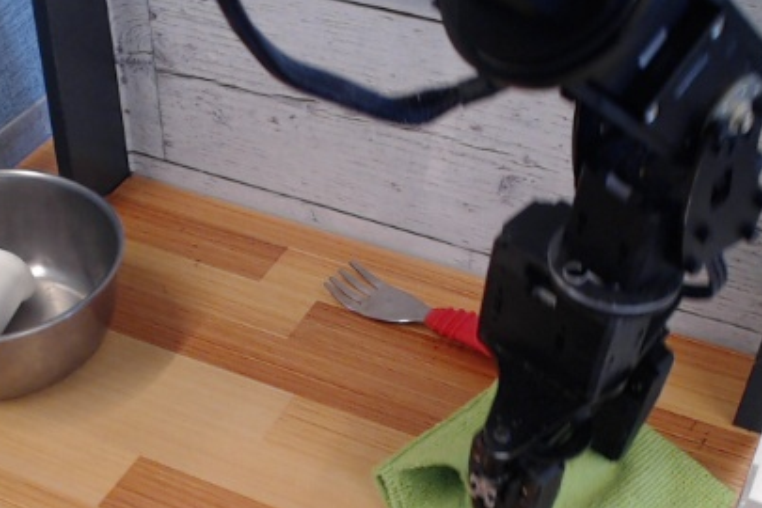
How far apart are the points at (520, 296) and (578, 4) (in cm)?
14.9
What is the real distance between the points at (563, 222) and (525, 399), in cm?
5.6
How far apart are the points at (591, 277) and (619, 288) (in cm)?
1.0
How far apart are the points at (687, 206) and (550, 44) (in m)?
0.088
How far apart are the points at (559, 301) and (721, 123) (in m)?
0.082
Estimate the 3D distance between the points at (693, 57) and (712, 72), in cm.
1.1
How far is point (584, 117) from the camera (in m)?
0.315
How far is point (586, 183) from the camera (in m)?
0.320
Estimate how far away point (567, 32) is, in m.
0.221
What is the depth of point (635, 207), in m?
0.308
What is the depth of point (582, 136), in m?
0.320
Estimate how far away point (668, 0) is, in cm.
24.8
